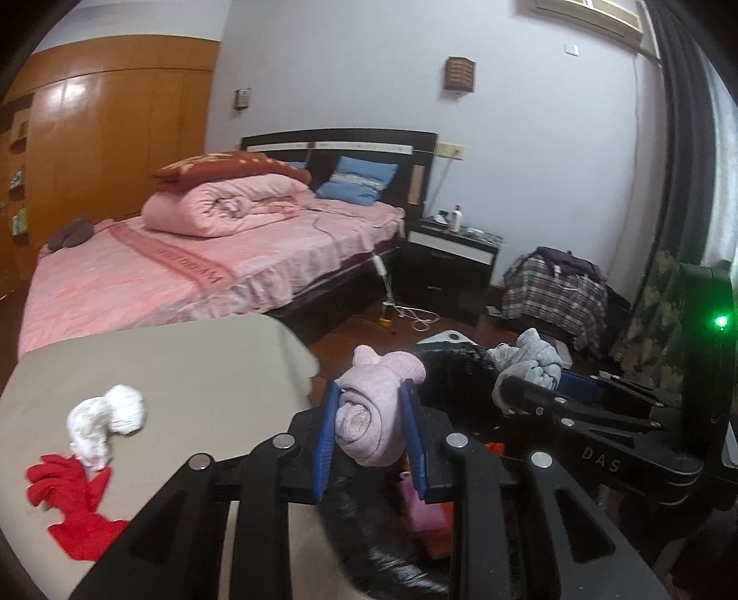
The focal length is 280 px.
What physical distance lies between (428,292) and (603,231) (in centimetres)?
118.8

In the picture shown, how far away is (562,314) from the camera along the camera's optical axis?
1.275 meters

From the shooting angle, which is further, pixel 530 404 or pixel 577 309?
pixel 577 309

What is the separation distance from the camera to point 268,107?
6.394 feet

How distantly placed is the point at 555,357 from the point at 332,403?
0.508ft

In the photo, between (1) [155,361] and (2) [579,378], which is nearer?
(2) [579,378]

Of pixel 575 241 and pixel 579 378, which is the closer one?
pixel 579 378

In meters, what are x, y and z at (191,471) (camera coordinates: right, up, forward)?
(-0.048, -0.043, 0.057)

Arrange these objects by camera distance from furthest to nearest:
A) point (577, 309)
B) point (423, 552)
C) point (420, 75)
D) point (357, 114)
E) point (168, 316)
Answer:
point (357, 114) > point (420, 75) > point (577, 309) > point (168, 316) > point (423, 552)

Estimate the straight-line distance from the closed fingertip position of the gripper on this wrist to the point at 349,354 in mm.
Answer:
1063

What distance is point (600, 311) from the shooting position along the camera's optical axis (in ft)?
3.814

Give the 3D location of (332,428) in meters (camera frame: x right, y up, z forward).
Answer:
(-0.013, -0.040, 0.094)

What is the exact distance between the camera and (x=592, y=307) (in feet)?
3.878

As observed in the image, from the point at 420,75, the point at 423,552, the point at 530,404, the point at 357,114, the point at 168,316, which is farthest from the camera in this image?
the point at 357,114

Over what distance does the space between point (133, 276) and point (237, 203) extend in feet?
1.758

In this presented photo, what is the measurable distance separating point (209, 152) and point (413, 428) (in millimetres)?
3618

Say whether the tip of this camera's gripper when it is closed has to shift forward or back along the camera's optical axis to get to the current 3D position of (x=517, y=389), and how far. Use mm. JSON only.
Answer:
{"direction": "forward", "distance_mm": 24}

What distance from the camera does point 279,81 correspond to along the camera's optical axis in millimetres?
1791

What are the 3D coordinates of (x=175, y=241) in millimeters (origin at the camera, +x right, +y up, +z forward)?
(-778, 293, 916)

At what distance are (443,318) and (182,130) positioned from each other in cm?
333.7

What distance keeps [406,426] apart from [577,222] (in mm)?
1803

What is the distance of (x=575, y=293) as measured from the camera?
1.197 metres

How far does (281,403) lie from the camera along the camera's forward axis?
0.298 meters

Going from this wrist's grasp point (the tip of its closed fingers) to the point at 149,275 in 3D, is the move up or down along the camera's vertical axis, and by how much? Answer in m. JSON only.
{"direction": "up", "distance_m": 0.153}

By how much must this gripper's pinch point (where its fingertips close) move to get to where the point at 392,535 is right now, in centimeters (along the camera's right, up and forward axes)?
(1.8, -13.5, 3.8)

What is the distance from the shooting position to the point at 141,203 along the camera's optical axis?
2133mm

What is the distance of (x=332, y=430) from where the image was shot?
0.094 metres
